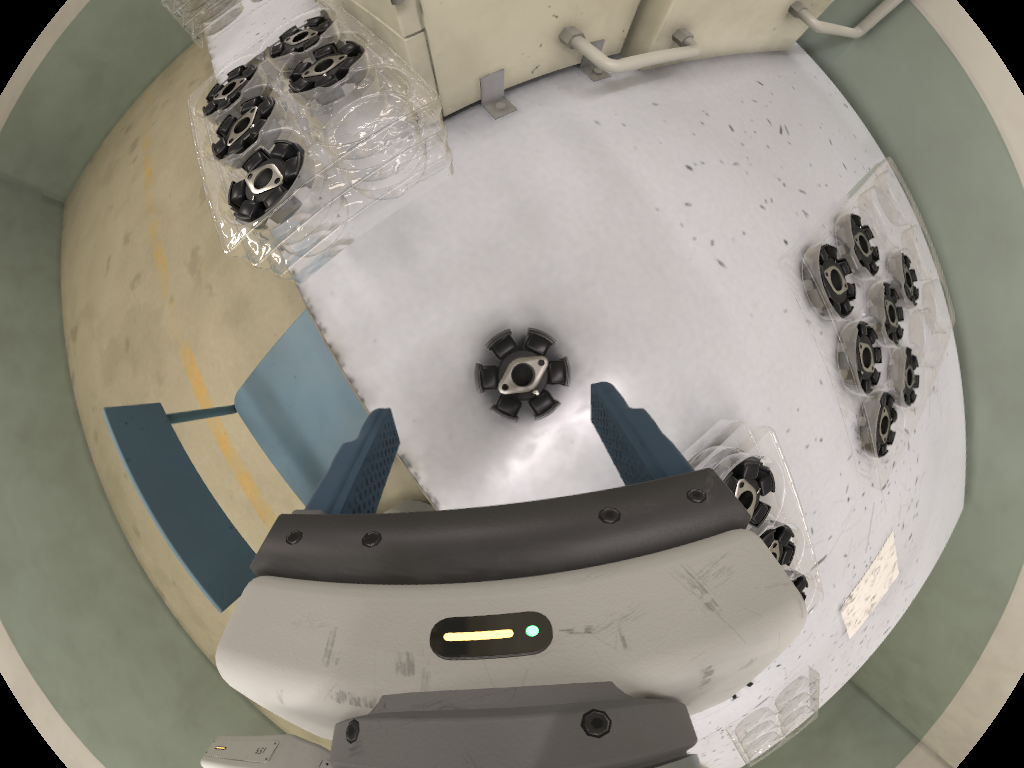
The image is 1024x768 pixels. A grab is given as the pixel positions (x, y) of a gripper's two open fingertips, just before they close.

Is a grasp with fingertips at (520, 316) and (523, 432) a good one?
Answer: Yes

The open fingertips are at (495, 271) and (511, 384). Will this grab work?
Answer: No

